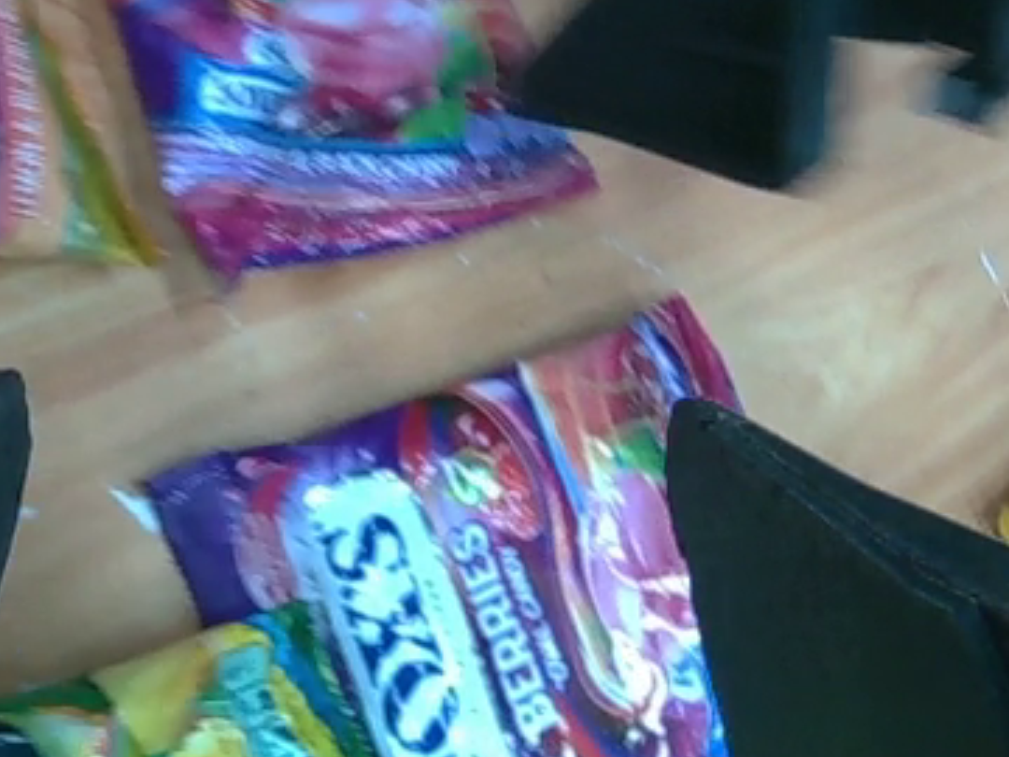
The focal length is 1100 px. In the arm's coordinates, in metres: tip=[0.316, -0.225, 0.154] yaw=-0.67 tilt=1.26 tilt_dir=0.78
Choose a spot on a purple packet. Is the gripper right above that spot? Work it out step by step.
Purple packet: pixel (326, 43)
Where the gripper would land: (150, 535)
Offset right in the picture: about 0.029 m
Offset up in the picture: about 0.129 m
Picture right, in the arm's axes = (cos(yaw), sin(yaw)) = (cos(-0.67), sin(-0.67)) = (0.784, -0.621)
Picture up, in the arm's axes = (-sin(yaw), cos(yaw)) = (0.621, 0.784)
Move = offset right * picture right + offset up * picture up = 0.029 * (0.784, -0.621) + 0.129 * (0.621, 0.784) = (0.103, 0.083) m
Target = tip + move = (0.316, -0.225) + (0.103, 0.083) = (0.419, -0.142) m
Length of the move = sqrt(0.103^2 + 0.083^2) = 0.132 m
Lined up (within 0.02 m)? 0.132 >= 0.02, so no
